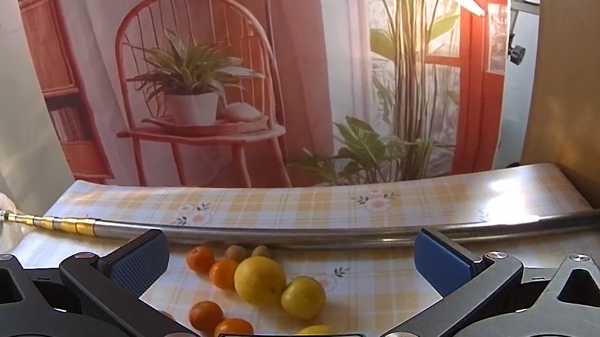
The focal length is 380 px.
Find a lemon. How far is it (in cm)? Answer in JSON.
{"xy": [259, 281], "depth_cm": 37.0}
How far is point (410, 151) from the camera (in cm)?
81.7
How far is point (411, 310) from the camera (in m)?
0.36
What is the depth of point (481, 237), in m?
0.41
